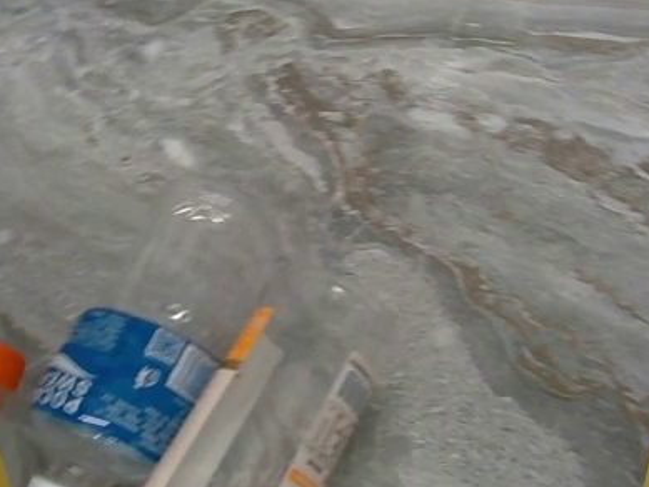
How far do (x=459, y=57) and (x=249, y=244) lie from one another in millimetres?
188

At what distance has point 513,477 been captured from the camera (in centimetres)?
25.9

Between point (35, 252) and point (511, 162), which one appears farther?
point (35, 252)

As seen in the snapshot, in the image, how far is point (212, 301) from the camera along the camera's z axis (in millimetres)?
284

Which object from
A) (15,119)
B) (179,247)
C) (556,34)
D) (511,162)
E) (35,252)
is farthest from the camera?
(15,119)

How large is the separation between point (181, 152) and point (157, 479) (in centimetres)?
21.5

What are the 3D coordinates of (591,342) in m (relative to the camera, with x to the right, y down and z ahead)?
(0.116, 0.043, 0.284)

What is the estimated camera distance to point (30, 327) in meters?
0.34

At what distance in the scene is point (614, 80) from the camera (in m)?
0.37

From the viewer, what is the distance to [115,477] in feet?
0.83

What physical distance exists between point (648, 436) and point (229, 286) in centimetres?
18.4

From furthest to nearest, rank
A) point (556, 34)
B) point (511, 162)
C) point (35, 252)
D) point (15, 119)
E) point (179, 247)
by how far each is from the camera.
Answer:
point (15, 119) → point (556, 34) → point (35, 252) → point (511, 162) → point (179, 247)

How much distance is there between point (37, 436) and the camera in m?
0.26

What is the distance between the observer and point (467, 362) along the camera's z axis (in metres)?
0.29

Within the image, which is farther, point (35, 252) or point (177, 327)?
point (35, 252)

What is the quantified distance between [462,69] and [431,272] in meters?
0.15

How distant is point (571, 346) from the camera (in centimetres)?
28.4

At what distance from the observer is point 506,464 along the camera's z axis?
26.2 cm

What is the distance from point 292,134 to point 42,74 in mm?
213

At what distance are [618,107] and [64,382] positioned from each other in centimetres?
31.0

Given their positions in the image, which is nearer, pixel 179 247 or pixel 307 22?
pixel 179 247

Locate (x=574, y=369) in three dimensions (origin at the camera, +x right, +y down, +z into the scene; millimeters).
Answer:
(106, 53, 279)

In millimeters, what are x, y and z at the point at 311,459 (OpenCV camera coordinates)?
(-5, 78, 238)
